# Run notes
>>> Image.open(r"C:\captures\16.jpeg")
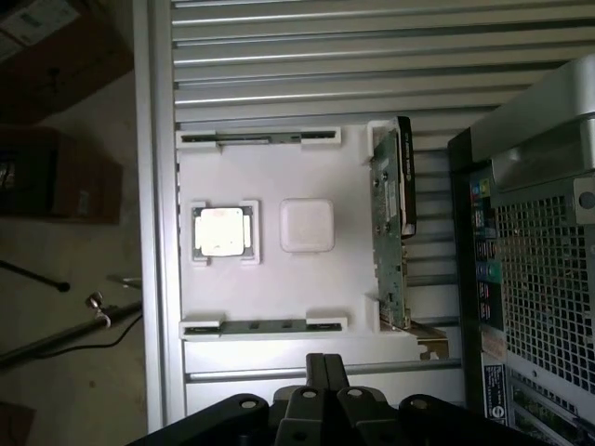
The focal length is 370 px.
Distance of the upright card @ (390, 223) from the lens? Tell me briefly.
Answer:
The camera is 281 mm from the upright card @ (390, 223).
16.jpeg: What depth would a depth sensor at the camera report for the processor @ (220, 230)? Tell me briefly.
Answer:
Estimated at 327 mm.
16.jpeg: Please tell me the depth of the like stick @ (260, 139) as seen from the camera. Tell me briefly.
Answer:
Approximately 326 mm.
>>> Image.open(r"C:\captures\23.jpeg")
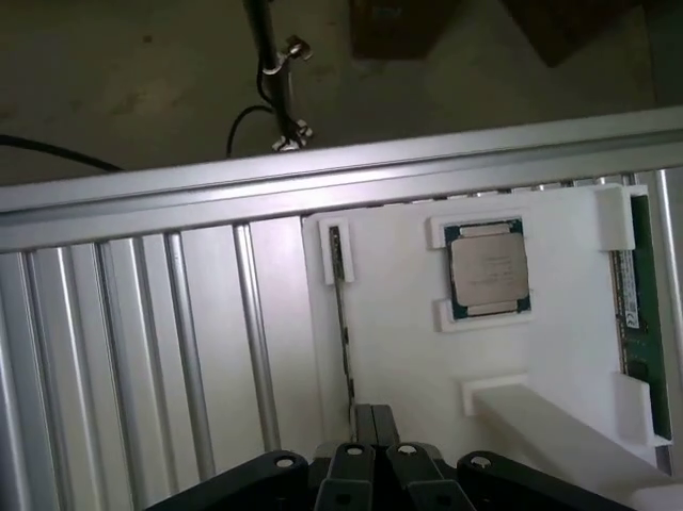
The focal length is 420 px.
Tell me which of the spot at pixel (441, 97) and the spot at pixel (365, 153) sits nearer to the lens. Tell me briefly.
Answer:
The spot at pixel (365, 153), it seems.
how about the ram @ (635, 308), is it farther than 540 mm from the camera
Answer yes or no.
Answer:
no
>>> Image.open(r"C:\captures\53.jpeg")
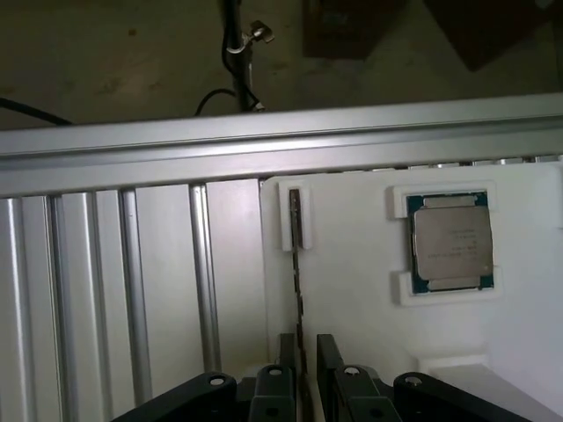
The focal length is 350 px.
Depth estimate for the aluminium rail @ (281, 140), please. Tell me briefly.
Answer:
It's 203 mm away.
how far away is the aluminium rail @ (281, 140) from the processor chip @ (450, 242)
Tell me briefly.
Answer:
It's about 109 mm.
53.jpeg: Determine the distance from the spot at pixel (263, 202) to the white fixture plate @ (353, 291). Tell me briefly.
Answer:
Just about 71 mm.
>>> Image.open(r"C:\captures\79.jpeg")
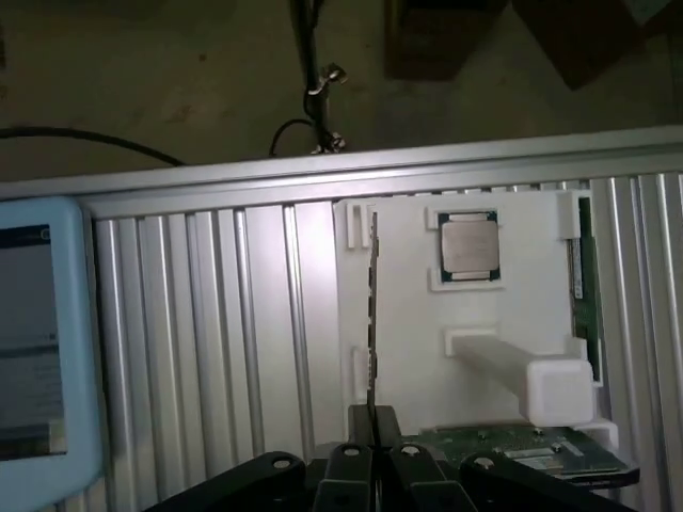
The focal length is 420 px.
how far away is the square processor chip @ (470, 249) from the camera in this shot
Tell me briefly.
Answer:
I'd say 315 mm.
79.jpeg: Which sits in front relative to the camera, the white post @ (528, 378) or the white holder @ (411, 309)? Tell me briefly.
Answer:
The white post is closer to the camera.
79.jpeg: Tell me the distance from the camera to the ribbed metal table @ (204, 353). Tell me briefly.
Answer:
Estimated at 332 mm.
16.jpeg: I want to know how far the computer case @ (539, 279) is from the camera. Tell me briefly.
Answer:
Close to 237 mm.
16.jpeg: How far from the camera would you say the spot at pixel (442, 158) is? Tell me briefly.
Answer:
Approximately 346 mm.
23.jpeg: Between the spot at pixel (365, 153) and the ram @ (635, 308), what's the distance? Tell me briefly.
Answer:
Around 178 mm, point to point.
